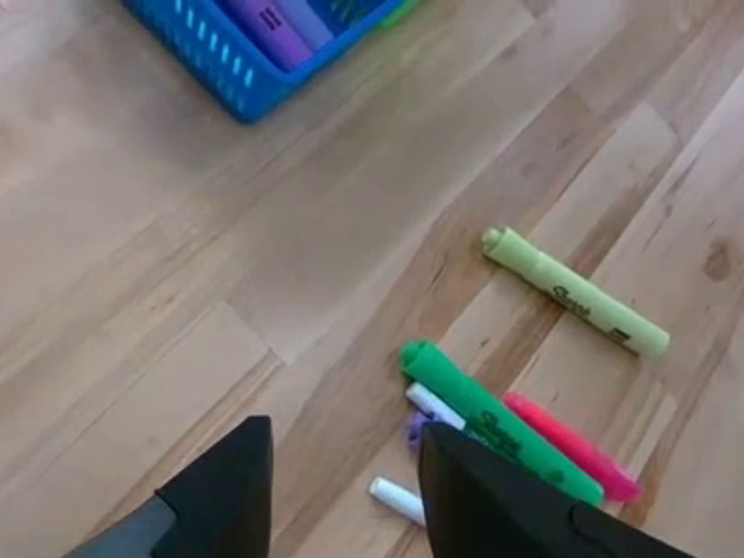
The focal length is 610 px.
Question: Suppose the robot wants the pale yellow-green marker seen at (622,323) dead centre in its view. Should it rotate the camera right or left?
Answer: right

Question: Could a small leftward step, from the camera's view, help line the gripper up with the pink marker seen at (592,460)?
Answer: no

